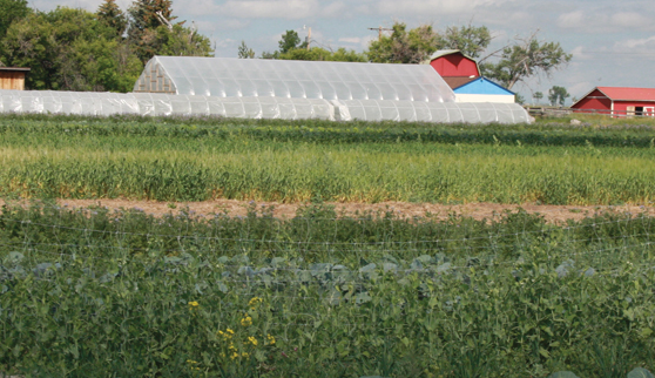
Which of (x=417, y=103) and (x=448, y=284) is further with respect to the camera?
(x=417, y=103)

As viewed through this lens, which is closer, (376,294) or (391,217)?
(376,294)

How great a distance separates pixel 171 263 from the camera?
18.1 feet

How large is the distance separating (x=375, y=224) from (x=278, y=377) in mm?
4882

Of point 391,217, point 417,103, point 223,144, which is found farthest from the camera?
point 417,103

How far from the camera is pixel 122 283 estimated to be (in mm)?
4684

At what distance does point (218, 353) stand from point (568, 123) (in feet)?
130

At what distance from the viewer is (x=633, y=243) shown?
9.39 metres

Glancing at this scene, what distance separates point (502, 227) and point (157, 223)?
4.29 m

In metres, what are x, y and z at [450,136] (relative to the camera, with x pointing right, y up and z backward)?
(4.35, 1.86, -26.19)

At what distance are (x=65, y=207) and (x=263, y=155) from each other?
5913 mm

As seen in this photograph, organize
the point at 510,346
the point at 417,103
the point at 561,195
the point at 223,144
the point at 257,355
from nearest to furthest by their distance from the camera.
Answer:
the point at 257,355 → the point at 510,346 → the point at 561,195 → the point at 223,144 → the point at 417,103

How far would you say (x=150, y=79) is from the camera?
37.6 m

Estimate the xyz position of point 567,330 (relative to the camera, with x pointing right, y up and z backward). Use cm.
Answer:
(163, -96, -503)

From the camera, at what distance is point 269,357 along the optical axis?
15.2ft

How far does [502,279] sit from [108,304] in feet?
9.42

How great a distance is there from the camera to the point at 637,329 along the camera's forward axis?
16.2 ft

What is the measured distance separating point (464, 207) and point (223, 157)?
471 cm

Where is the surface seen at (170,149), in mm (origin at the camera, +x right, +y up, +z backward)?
(-3479, 873, -16026)

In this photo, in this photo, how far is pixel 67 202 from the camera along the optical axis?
38.8ft

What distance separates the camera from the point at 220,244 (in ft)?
24.6

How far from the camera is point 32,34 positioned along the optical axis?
48.7m

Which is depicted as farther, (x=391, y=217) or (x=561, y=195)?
(x=561, y=195)
